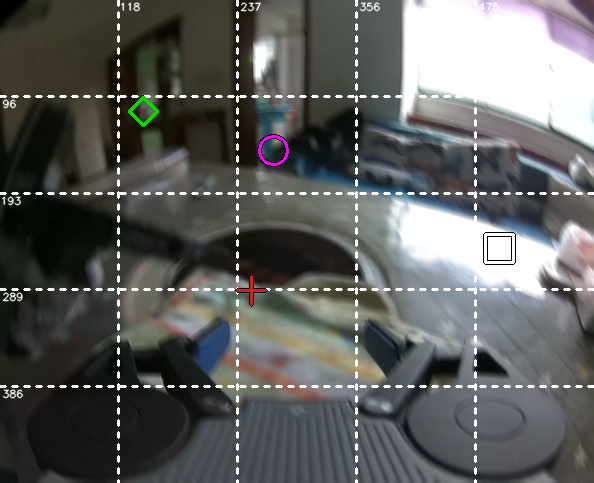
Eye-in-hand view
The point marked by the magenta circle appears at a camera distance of 152 cm.
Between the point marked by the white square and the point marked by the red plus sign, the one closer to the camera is the point marked by the red plus sign.
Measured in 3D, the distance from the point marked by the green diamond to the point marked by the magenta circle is 381 cm.
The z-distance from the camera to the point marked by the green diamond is 371 cm.
